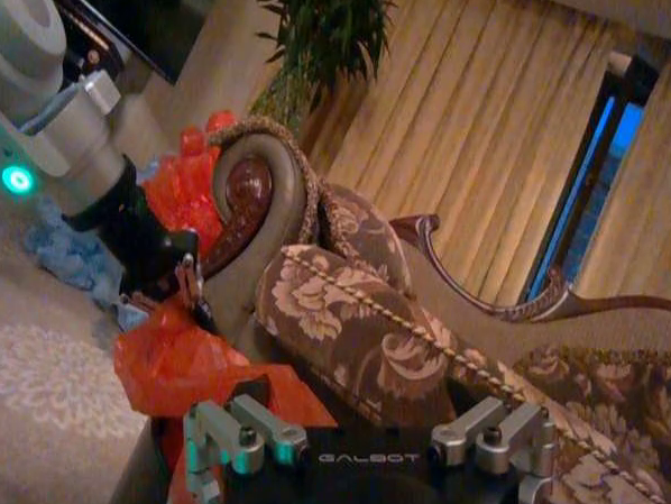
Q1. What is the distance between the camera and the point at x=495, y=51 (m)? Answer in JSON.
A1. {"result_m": 2.47}

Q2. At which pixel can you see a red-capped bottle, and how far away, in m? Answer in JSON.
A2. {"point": null, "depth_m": null}

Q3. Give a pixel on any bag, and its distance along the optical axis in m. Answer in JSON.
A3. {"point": [183, 360], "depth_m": 0.36}

